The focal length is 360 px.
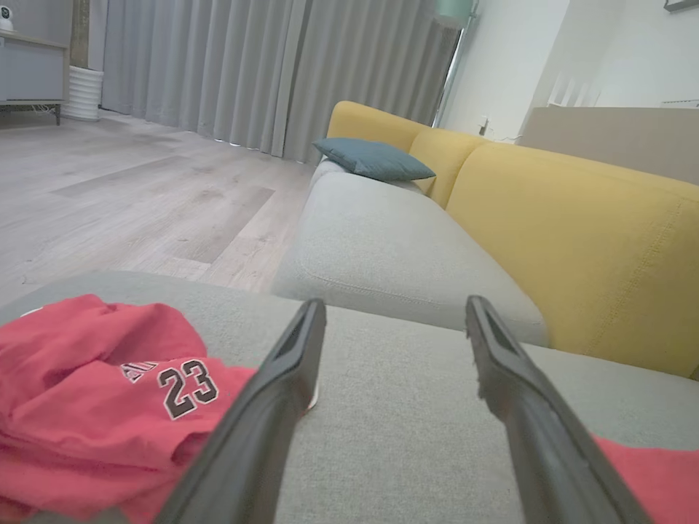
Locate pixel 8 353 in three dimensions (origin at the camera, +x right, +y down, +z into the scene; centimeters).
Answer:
(-18.3, 4.9, 20.3)

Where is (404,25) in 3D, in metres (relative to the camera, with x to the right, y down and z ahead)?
(0.511, -2.181, 3.289)

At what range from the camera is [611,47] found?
1548 millimetres

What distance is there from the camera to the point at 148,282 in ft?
1.456

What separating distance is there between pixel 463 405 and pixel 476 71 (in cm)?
294.2

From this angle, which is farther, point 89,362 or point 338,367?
point 338,367

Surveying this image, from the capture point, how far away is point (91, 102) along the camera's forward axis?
9.357 feet

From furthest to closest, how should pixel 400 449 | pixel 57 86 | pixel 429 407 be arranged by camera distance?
1. pixel 57 86
2. pixel 429 407
3. pixel 400 449

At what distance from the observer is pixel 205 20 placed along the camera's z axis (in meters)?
3.268

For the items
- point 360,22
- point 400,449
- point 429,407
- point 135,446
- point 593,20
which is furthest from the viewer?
point 360,22

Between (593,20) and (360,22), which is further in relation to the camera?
(360,22)

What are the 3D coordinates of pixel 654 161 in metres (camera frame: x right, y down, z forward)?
(0.885, -0.298, 0.924)

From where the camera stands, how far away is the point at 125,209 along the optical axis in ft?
5.061

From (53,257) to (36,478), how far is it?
116.0 centimetres

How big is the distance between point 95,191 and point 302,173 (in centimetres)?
178.1

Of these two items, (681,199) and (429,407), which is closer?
(429,407)

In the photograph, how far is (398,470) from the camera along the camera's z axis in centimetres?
24.9

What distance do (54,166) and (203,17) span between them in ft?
7.318

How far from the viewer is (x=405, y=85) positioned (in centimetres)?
347.5

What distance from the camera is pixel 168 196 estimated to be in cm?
182.1

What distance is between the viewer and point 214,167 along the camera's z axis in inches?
102.02

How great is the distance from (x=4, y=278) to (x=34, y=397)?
3.396ft

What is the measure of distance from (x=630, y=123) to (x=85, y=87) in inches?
133.70
